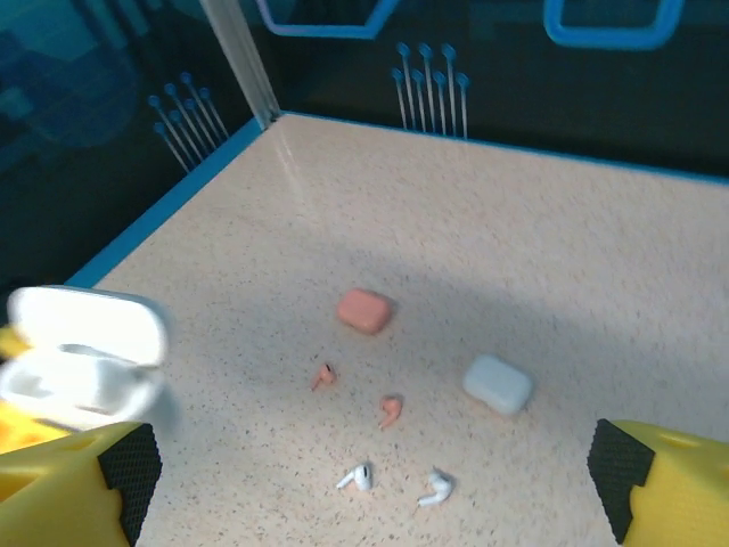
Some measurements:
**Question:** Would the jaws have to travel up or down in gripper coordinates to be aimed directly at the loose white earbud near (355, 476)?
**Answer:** down

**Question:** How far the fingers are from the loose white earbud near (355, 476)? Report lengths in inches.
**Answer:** 13.0

